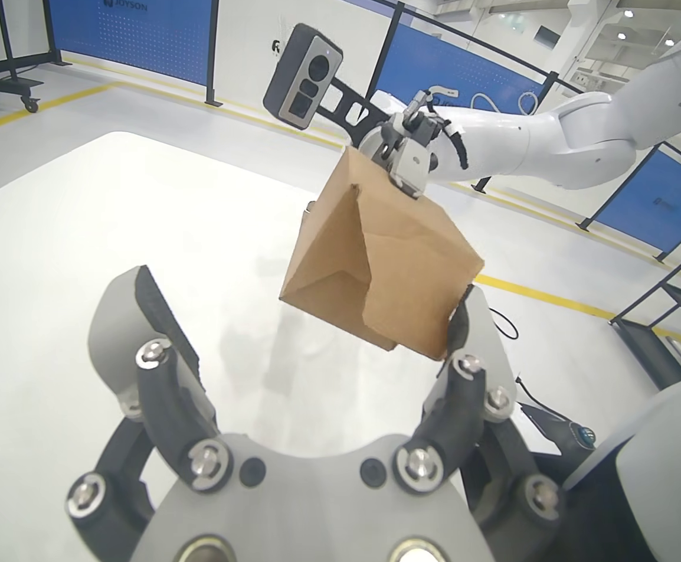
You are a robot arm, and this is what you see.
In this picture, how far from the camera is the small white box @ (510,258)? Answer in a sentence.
I don't see the small white box anywhere in the frame.
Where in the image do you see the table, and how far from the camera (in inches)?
(73,223), 12.0 inches
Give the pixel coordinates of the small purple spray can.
I don't see the small purple spray can anywhere in the frame.
